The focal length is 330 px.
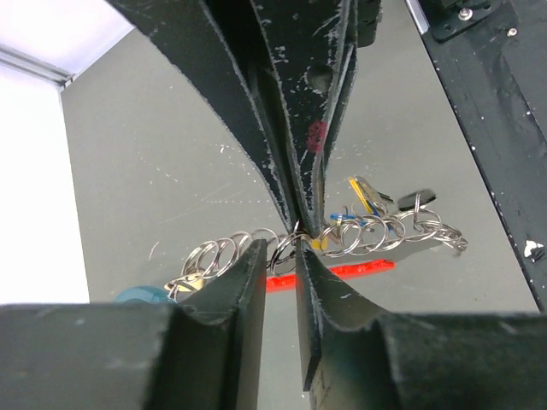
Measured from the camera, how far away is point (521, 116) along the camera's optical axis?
34.1 cm

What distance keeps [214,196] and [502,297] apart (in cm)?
39.8

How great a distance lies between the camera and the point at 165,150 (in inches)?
23.20

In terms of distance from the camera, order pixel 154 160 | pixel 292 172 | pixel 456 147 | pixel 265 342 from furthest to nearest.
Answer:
pixel 154 160 > pixel 265 342 > pixel 456 147 > pixel 292 172

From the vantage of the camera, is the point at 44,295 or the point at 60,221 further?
the point at 60,221

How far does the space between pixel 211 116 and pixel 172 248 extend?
0.231 metres

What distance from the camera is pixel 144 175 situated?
0.611 metres

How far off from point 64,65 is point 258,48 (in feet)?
2.951

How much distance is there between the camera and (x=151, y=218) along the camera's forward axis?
59.4 cm

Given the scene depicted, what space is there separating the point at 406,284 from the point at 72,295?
62.9 centimetres

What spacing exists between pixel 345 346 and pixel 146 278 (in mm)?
605

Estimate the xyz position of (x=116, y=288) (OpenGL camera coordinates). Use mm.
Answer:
(-303, -156, -624)

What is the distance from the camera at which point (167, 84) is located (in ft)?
1.968

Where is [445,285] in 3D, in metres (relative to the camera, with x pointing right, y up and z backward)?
(0.186, -0.089, -0.366)

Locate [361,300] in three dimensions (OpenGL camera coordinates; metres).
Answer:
(0.021, -0.024, -0.085)

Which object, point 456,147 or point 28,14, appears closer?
point 456,147

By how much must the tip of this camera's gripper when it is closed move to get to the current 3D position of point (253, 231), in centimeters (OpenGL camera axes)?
(-3.7, -1.8, -33.8)

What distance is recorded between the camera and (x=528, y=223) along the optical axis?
334mm

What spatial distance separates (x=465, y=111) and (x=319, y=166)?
0.328m

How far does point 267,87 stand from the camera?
98 mm

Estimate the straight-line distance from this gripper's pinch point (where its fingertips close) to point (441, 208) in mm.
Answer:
291

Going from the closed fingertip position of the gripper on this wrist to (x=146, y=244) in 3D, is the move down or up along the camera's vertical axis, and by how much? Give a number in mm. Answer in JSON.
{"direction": "down", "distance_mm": 51}

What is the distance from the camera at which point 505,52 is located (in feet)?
1.151

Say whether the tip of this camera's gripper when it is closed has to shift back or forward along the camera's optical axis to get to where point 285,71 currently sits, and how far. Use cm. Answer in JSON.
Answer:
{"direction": "back", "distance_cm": 6.3}

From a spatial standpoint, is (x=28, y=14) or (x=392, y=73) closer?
(x=392, y=73)

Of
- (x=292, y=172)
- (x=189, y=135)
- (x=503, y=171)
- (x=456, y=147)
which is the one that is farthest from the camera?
(x=189, y=135)

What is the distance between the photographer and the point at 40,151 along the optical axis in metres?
0.710
